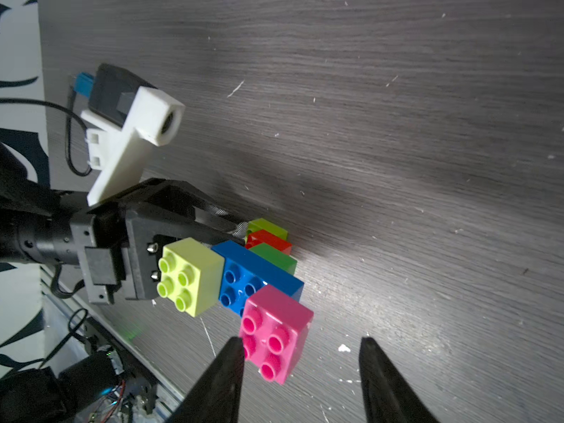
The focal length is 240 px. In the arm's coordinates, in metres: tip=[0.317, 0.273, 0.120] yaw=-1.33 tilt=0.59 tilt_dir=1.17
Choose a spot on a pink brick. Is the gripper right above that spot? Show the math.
Pink brick: at (275, 319)
Spot straight below the gripper: (371, 267)
Gap right in the image ≈ -0.024 m
Gap up in the image ≈ 0.000 m
Image right, in the arm's axes = (cos(yaw), sin(yaw)) = (cos(-1.33), sin(-1.33)) = (0.238, -0.971)
Image up, in the arm's axes = (-sin(yaw), cos(yaw)) = (0.971, 0.238)
Move = gap right * image right + gap up * image up = -0.024 * (0.238, -0.971) + 0.000 * (0.971, 0.238) = (-0.006, 0.023) m
New position = tip + move = (0.317, 0.273) + (-0.006, 0.023) = (0.311, 0.296) m
Length of the move = sqrt((-0.006)^2 + 0.023^2) = 0.024 m
Lined up (within 0.02 m)? 0.024 >= 0.02, so no
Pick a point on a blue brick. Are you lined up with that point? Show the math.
Blue brick: at (249, 272)
Spot straight below the gripper: (371, 267)
Gap right in the image ≈ -0.054 m
Gap up in the image ≈ 0.011 m (measured in the arm's xy plane; from this camera angle, the point appears below the landing spot)
Image right, in the arm's axes = (cos(yaw), sin(yaw)) = (cos(-1.33), sin(-1.33)) = (0.238, -0.971)
Image up, in the arm's axes = (-sin(yaw), cos(yaw)) = (0.971, 0.238)
Move = gap right * image right + gap up * image up = -0.054 * (0.238, -0.971) + 0.011 * (0.971, 0.238) = (-0.002, 0.055) m
New position = tip + move = (0.317, 0.273) + (-0.002, 0.055) = (0.315, 0.328) m
Length of the move = sqrt((-0.002)^2 + 0.055^2) = 0.055 m
Lined up (within 0.02 m)? 0.055 >= 0.02, so no
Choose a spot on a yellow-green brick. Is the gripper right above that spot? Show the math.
Yellow-green brick: at (190, 266)
Spot straight below the gripper: (371, 267)
Gap right in the image ≈ -0.078 m
Gap up in the image ≈ 0.017 m
Image right, in the arm's axes = (cos(yaw), sin(yaw)) = (cos(-1.33), sin(-1.33)) = (0.238, -0.971)
Image up, in the arm's axes = (-sin(yaw), cos(yaw)) = (0.971, 0.238)
Move = gap right * image right + gap up * image up = -0.078 * (0.238, -0.971) + 0.017 * (0.971, 0.238) = (-0.002, 0.080) m
New position = tip + move = (0.317, 0.273) + (-0.002, 0.080) = (0.315, 0.353) m
Length of the move = sqrt((-0.002)^2 + 0.080^2) = 0.080 m
Lined up (within 0.02 m)? 0.080 >= 0.02, so no
